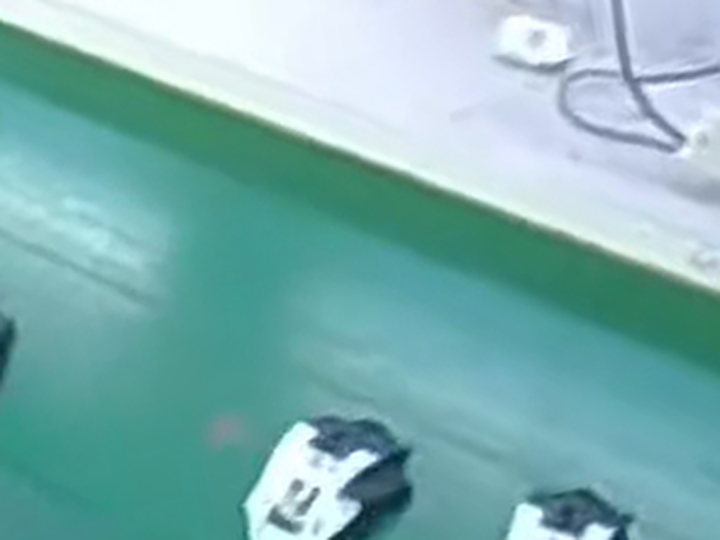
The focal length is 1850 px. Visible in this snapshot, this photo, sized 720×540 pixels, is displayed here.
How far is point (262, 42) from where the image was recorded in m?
1.572

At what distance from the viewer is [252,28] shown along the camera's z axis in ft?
5.201

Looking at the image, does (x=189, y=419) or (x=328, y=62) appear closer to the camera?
(x=189, y=419)

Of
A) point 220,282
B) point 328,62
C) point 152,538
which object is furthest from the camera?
point 328,62

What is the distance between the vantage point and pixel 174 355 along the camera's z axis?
1.194m

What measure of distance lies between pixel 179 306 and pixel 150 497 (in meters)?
0.196

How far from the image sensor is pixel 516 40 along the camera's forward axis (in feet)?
4.940

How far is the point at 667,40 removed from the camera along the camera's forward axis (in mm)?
1592

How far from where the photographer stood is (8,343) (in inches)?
46.07

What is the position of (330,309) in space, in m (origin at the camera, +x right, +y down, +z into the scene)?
(-0.020, 0.026, 1.251)

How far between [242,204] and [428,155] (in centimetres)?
17.2

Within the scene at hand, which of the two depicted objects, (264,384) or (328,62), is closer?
(264,384)

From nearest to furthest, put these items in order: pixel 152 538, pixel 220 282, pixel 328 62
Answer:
pixel 152 538, pixel 220 282, pixel 328 62

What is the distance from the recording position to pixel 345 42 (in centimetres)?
155.0

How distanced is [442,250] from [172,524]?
29.8cm

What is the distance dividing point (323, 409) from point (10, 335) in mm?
215

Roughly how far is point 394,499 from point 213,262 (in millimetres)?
290

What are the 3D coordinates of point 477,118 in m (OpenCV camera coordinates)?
(0.092, -0.119, 1.454)

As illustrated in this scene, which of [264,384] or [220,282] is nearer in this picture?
[264,384]

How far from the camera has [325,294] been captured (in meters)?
1.259

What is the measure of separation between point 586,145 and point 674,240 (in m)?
0.127

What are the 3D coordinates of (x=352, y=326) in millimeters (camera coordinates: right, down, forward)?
(-5, 38, 1242)

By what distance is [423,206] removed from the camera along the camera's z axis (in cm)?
129.1
